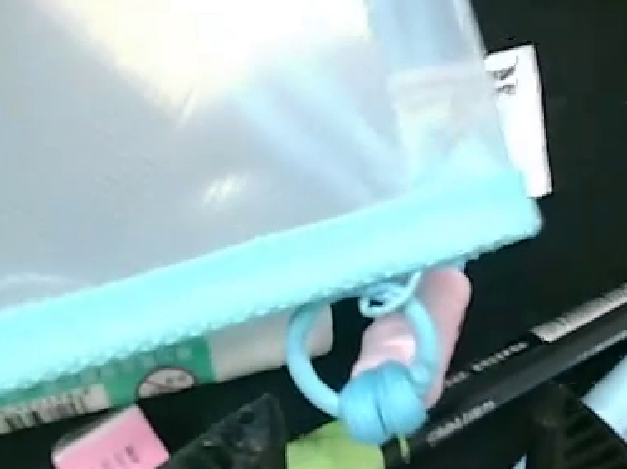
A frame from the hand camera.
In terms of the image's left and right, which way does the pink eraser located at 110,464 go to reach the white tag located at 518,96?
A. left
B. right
B
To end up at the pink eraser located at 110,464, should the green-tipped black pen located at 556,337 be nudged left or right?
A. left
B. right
A
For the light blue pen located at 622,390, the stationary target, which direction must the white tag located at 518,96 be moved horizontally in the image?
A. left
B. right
B
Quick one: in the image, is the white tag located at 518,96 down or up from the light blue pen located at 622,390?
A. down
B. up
B
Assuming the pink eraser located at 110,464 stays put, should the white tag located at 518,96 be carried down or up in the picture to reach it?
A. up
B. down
B
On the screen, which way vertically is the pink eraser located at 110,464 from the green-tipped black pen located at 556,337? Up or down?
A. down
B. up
A
